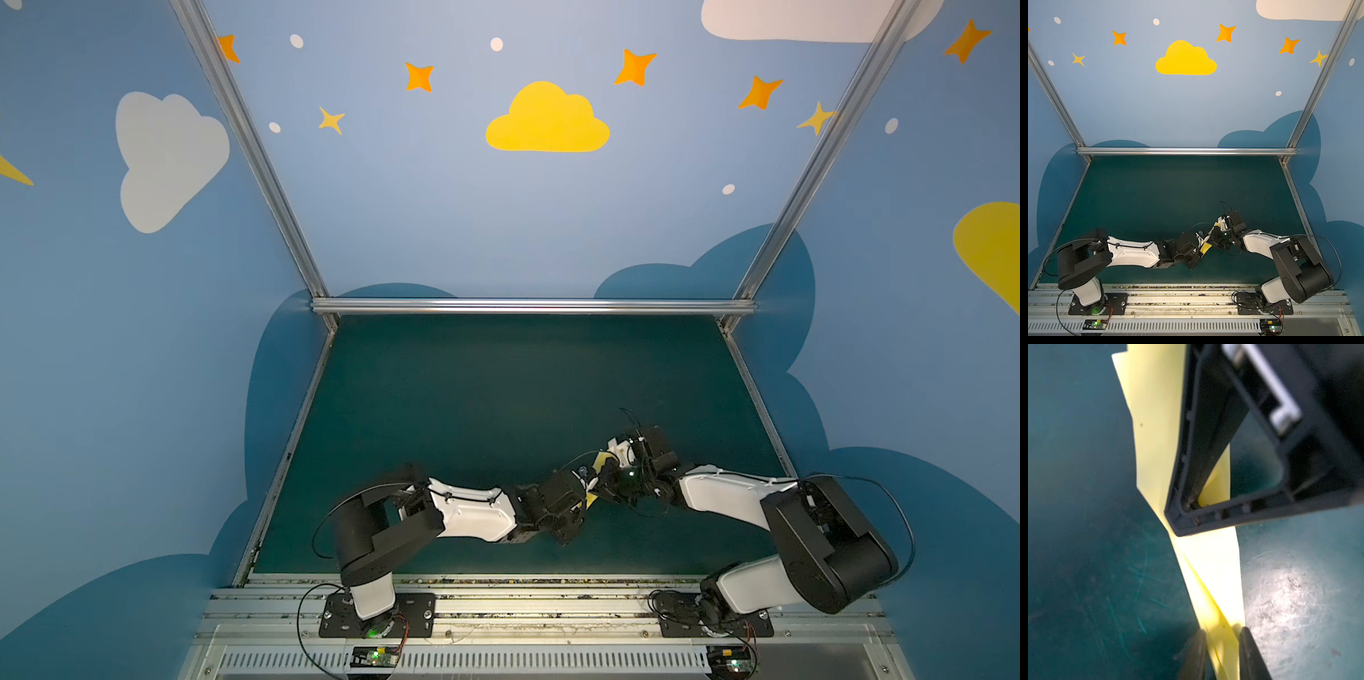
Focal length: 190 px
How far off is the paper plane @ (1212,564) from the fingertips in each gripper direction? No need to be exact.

1 cm to the left, then 2 cm up, then 2 cm forward

